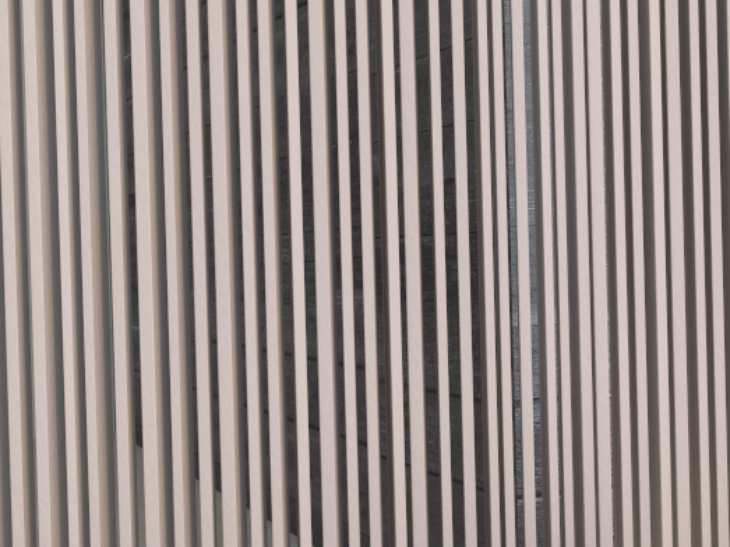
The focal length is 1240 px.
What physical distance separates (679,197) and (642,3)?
0.83 ft

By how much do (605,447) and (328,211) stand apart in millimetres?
468

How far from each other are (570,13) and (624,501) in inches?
24.1

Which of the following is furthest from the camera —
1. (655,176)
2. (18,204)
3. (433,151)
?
(655,176)

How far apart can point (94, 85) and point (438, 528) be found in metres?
1.33

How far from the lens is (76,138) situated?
1335 mm

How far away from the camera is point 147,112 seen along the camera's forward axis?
132 cm

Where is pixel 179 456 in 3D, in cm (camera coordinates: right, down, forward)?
(-20, 20, 134)

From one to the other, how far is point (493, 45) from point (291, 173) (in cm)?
31

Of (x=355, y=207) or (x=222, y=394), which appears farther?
(x=355, y=207)

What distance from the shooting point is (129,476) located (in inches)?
51.9

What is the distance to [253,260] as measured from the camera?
1.38 m

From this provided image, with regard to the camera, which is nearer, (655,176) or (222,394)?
(222,394)

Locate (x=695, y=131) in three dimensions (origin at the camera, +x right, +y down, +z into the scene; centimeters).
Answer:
(42, -18, 162)

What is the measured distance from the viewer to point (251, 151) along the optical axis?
138 cm

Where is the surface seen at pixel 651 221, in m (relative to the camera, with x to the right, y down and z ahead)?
(0.36, -0.07, 1.61)

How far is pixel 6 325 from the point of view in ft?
4.16

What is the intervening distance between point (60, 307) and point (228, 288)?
0.18 metres

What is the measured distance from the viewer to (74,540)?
129 centimetres

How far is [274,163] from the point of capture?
140 cm

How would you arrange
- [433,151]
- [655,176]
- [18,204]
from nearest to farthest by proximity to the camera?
[18,204] → [433,151] → [655,176]

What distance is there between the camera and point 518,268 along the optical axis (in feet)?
5.00

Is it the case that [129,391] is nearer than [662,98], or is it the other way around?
[129,391]
